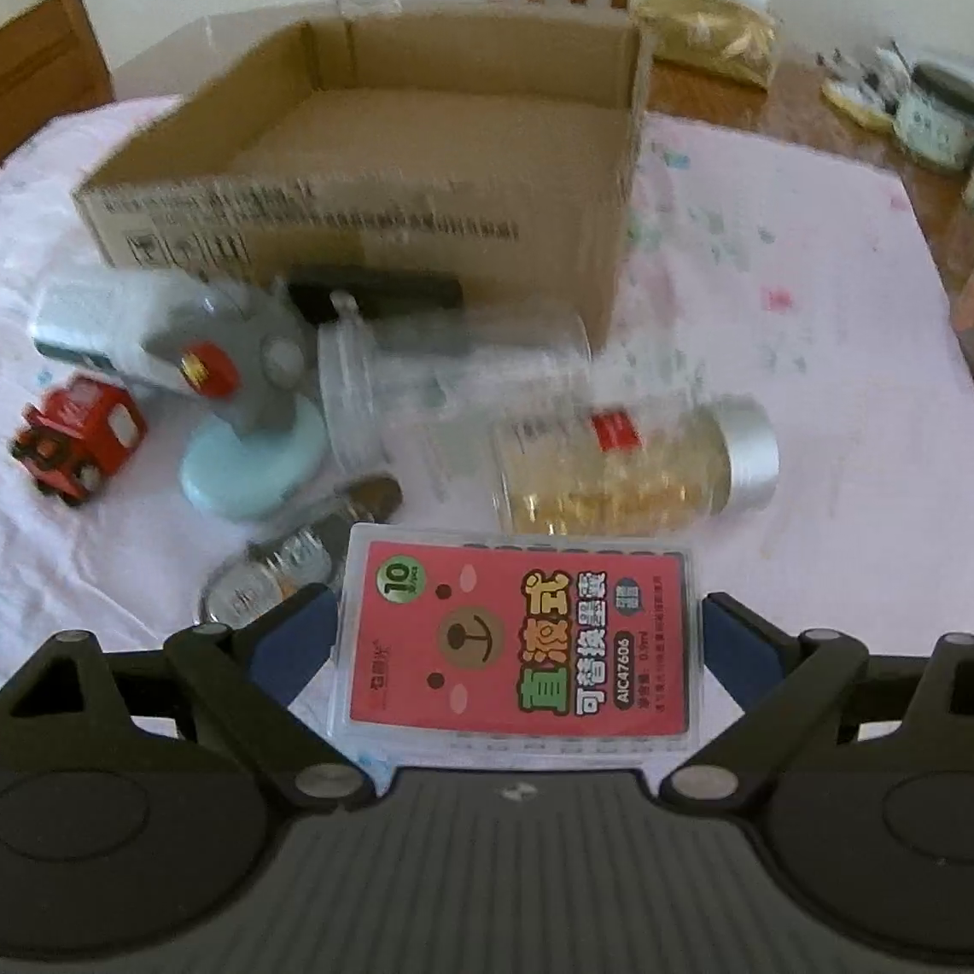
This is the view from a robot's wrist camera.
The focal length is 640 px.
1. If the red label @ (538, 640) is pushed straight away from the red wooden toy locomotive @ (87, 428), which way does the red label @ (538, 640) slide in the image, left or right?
right
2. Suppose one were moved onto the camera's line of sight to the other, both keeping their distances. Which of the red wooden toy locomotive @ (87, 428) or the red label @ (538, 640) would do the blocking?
the red label
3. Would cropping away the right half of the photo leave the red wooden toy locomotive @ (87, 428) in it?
yes
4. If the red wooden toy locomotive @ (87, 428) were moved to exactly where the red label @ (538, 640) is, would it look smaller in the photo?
no
